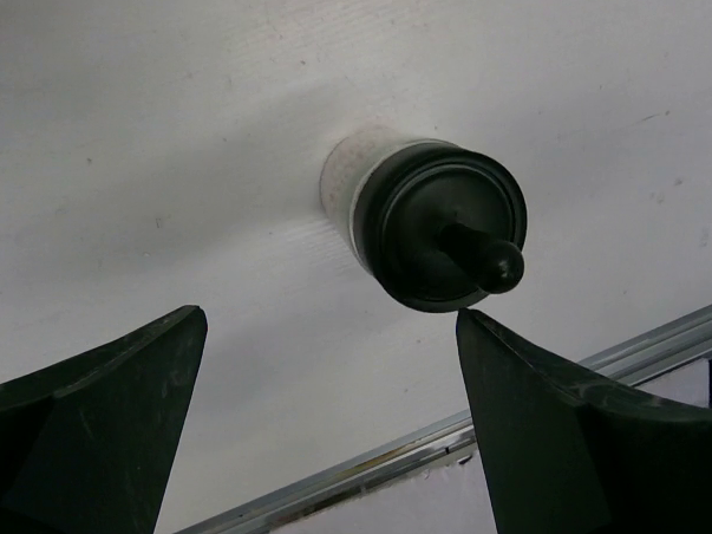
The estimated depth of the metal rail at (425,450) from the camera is 34.2 centimeters.
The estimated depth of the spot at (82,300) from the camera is 25.4 centimeters.
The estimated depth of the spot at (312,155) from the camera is 25.5 centimeters.
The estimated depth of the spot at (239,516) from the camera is 32.6 centimeters.
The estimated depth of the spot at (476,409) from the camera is 12.9 centimeters.
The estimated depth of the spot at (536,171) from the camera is 28.6 centimeters.
